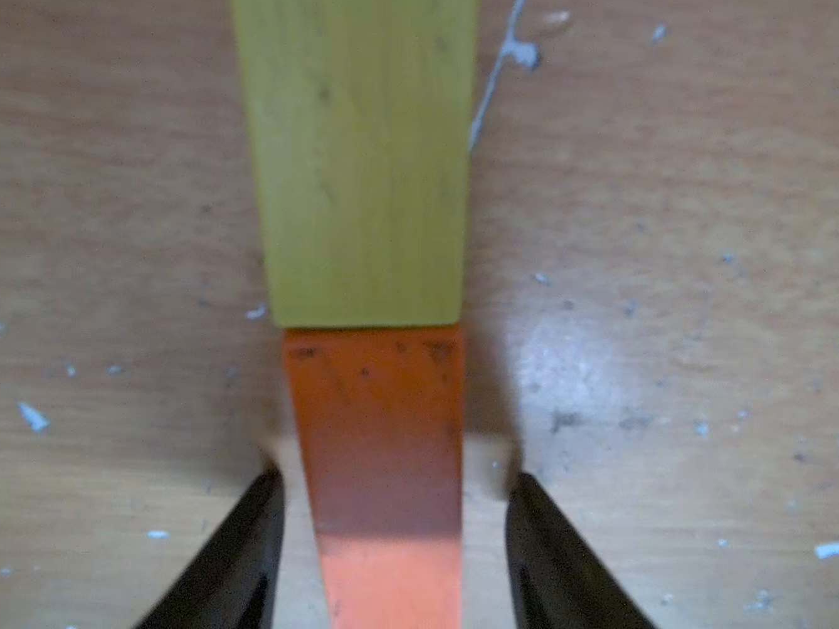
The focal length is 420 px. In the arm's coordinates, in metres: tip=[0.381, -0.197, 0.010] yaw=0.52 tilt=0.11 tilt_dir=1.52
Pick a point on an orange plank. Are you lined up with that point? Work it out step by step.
Orange plank: at (378, 382)
Going straight down, the gripper lands at: (386, 496)
Offset right in the image ≈ -0.001 m
Offset up in the image ≈ 0.038 m
Image right, in the arm's axes = (cos(yaw), sin(yaw)) = (cos(0.52), sin(0.52)) = (0.868, 0.497)
Image up, in the arm's axes = (-sin(yaw), cos(yaw)) = (-0.497, 0.868)
Move = offset right × image right + offset up × image up = -0.001 × (0.868, 0.497) + 0.038 × (-0.497, 0.868) = (-0.020, 0.032) m
Target = tip + move = (0.381, -0.197) + (-0.020, 0.032) = (0.361, -0.165) m
Distance to move = √((-0.020)² + 0.032²) = 0.038 m
Lined up (within 0.02 m)? 0.038 ≥ 0.02, so no
